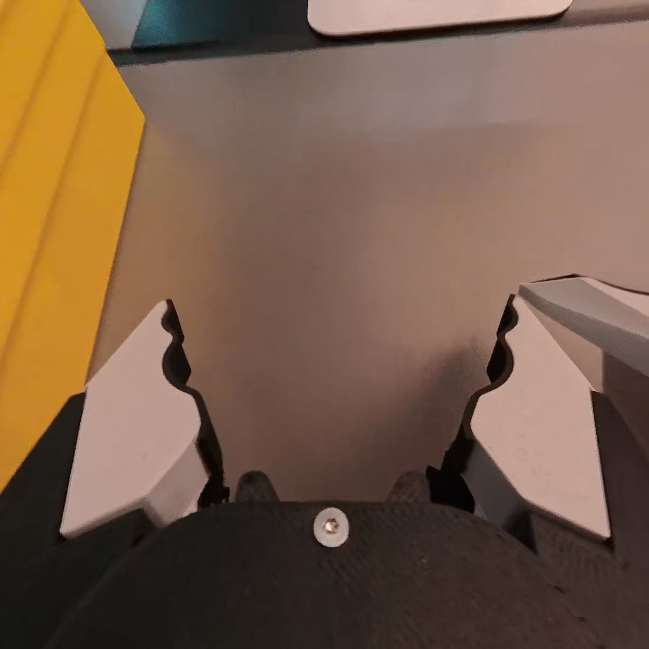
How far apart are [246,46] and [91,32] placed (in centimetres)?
12.6

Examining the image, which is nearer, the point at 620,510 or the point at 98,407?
the point at 620,510

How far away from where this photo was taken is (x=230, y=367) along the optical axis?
18.1 centimetres

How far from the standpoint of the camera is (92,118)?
192 mm

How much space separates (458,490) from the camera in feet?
0.48

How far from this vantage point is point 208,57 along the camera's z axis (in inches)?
10.64

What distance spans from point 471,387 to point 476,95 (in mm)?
218

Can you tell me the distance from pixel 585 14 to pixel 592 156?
0.15 meters

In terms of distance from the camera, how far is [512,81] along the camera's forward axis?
0.719 ft

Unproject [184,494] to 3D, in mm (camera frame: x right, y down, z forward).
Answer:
(-29, 36, 69)

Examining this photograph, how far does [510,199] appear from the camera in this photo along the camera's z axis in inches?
7.47

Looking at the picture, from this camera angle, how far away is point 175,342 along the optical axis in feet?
0.33

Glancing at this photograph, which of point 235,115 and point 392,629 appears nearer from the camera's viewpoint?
point 392,629

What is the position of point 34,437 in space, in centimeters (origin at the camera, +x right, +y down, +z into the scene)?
(-12.9, 5.0, 14.8)

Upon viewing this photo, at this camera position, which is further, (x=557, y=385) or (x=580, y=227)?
(x=580, y=227)

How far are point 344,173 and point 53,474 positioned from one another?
0.21 meters

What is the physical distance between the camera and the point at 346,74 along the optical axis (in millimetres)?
243

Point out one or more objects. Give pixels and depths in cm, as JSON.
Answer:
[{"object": "yellow bin", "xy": [34, 184], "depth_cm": 15.3}, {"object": "grey table", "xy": [331, 184], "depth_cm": 21.2}]
